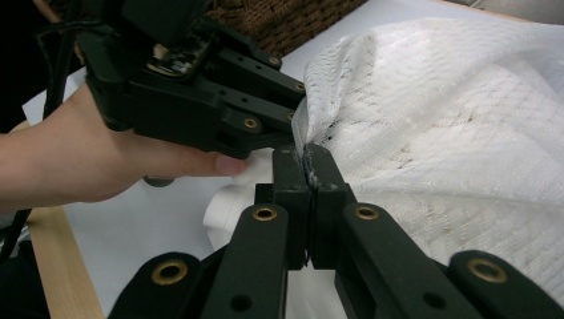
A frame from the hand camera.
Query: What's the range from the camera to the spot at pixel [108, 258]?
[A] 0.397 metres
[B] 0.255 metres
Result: [B]
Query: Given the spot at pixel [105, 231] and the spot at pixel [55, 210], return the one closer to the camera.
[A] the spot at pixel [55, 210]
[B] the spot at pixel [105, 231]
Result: [B]
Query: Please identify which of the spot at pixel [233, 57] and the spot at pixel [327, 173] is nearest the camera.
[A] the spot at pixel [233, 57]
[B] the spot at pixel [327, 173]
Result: [B]
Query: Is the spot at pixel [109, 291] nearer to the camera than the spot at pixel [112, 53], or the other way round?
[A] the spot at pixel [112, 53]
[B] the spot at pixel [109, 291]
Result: [A]
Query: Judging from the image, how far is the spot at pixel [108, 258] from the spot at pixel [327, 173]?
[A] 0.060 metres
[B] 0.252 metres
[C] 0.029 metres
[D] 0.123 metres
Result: [B]
